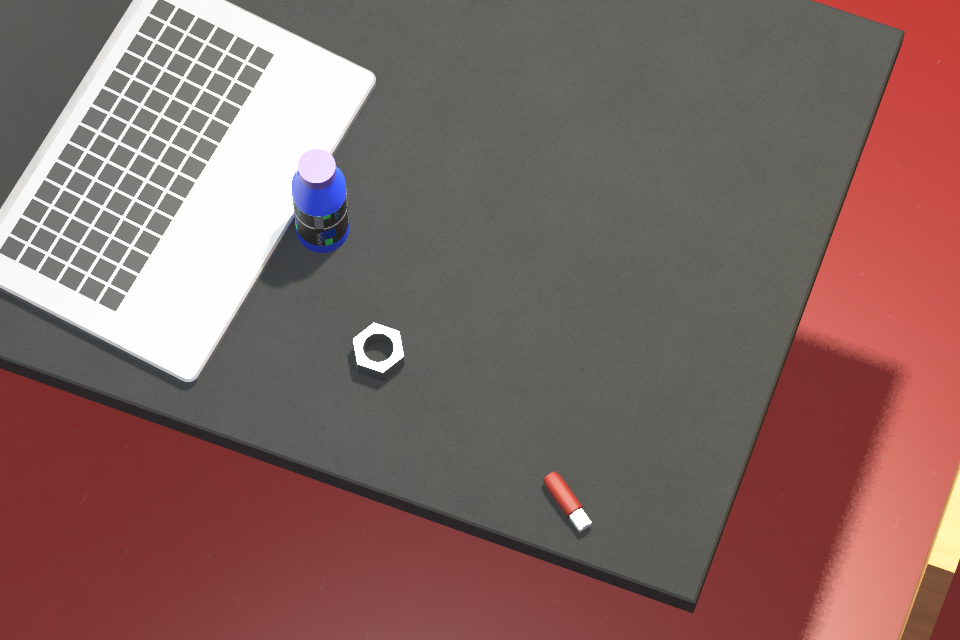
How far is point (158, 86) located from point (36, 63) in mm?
109

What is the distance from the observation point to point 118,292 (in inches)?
121.41

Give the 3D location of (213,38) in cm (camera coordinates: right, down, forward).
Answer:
(-22.3, -23.6, 316.9)

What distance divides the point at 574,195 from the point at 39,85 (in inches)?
17.73

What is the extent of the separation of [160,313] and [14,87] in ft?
0.72

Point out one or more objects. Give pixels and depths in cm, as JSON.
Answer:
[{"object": "nut", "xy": [373, 337], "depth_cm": 306.9}, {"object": "laptop", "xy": [155, 163], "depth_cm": 312.7}]

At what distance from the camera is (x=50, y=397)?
146.14 inches

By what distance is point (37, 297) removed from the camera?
3.08 metres

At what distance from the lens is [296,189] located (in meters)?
3.03

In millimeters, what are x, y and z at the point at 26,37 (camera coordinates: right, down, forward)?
(-371, -231, 3091)

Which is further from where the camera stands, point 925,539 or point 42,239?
point 925,539

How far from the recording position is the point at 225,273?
309.1cm

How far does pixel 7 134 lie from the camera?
3094mm

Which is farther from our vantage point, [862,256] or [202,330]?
[862,256]

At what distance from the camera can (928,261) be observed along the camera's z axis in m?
3.77

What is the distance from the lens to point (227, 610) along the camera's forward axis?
363.2cm

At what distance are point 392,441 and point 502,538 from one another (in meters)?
0.12
